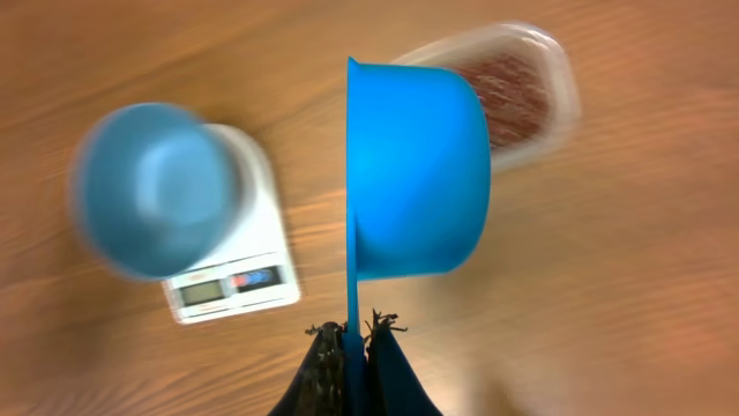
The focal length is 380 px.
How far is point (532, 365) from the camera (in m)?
0.391
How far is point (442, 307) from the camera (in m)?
0.405
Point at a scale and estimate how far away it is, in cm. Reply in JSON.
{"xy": [243, 281], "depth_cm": 42.6}
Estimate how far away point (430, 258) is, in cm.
11.9
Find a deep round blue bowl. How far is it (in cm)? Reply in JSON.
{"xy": [155, 197], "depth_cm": 42.1}
